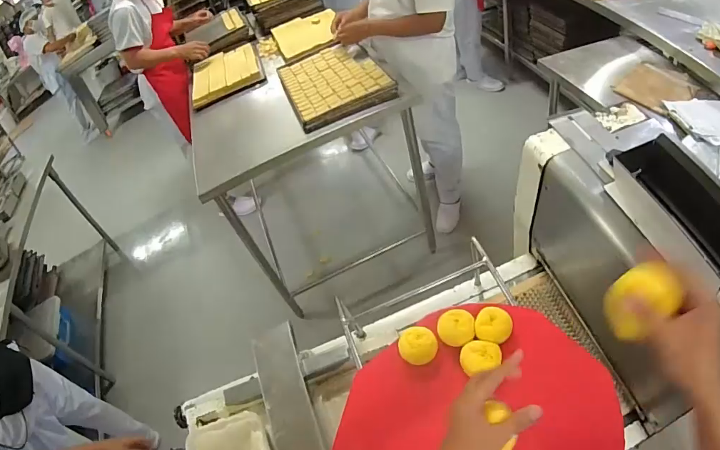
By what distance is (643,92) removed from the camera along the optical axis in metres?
1.14

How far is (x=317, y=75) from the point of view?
1412 mm

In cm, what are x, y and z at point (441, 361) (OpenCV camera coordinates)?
(11.9, 20.5, 62.8)

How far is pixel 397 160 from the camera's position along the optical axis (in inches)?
79.70

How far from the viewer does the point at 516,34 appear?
2.16m

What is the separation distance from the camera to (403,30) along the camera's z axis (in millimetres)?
1354

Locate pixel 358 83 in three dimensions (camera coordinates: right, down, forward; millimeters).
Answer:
(-12, -437, 1307)

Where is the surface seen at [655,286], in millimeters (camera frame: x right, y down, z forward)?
(266, 53, 329)

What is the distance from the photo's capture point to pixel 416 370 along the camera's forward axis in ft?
2.08

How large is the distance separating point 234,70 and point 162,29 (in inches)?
18.78

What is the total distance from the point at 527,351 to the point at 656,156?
0.41m

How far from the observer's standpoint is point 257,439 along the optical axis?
70.1 centimetres

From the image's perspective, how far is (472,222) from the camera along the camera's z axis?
2119mm

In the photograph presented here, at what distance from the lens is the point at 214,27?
5.727 feet

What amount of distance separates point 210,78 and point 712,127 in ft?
5.75
